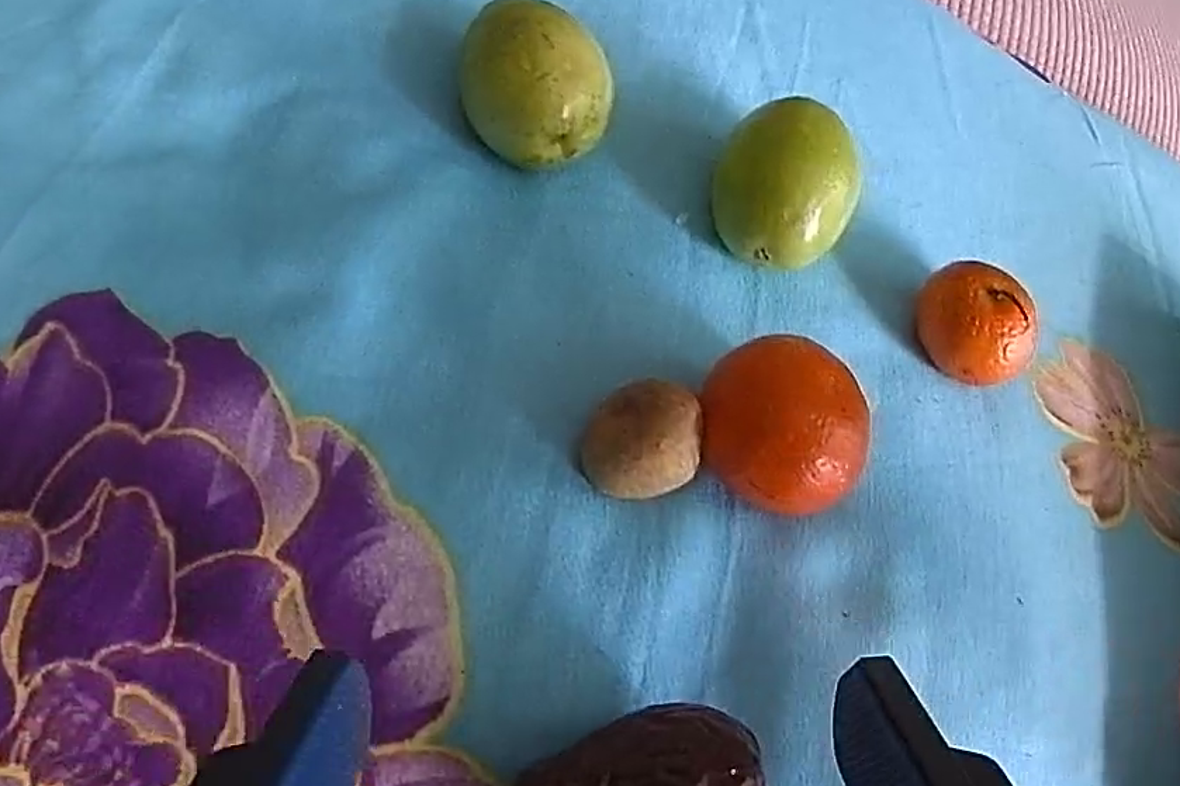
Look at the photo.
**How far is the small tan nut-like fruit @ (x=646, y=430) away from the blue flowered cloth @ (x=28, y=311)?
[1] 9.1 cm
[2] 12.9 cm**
[2] 12.9 cm

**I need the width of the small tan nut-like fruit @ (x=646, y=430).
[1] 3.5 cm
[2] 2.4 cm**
[2] 2.4 cm

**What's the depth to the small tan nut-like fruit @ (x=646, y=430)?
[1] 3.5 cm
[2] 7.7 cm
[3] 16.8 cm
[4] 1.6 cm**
[3] 16.8 cm

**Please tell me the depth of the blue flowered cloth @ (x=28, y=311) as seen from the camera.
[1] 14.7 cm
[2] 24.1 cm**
[1] 14.7 cm

